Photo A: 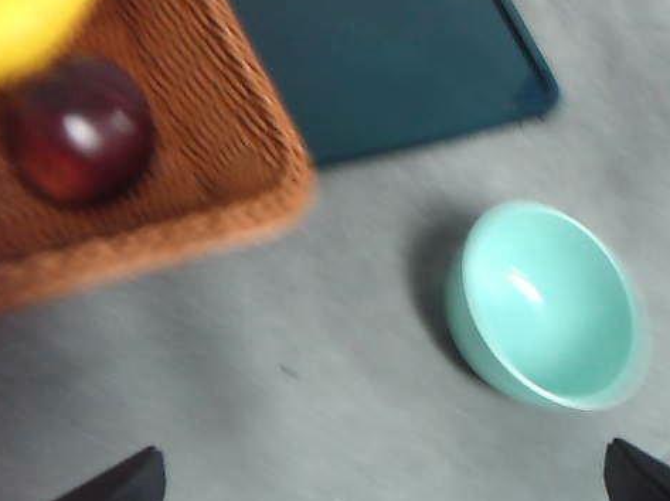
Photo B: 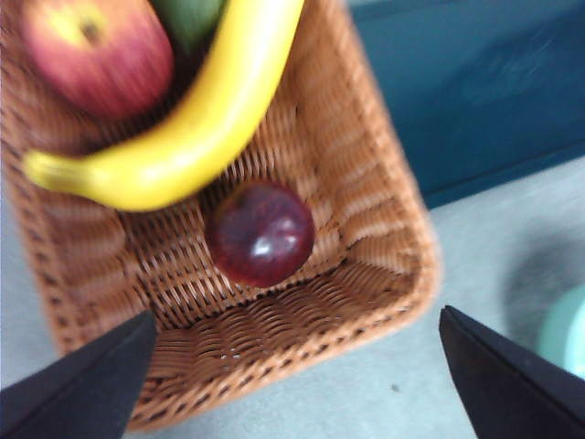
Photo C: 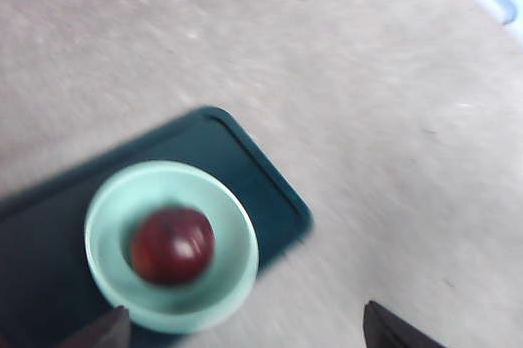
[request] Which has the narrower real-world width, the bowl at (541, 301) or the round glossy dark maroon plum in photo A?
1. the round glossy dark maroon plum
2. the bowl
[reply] 1
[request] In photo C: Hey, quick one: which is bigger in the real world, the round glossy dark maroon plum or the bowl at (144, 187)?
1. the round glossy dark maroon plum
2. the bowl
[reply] 2
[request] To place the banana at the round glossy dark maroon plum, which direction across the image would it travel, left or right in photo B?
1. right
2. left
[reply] 1
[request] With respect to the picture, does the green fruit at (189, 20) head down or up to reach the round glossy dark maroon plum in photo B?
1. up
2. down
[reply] 2
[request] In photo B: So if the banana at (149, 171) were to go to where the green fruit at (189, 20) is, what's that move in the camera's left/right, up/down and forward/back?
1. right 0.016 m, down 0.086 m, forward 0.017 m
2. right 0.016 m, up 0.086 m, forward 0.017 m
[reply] 2
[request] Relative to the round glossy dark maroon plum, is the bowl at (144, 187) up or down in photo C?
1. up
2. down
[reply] 1
